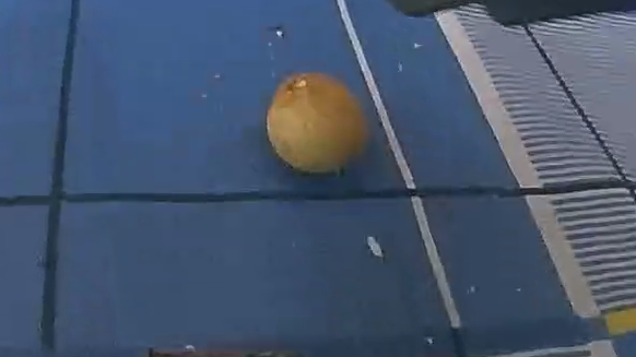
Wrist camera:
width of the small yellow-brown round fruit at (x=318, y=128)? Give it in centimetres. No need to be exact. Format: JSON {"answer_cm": 3}
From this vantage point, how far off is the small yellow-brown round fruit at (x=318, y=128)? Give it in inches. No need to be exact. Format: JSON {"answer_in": 6}
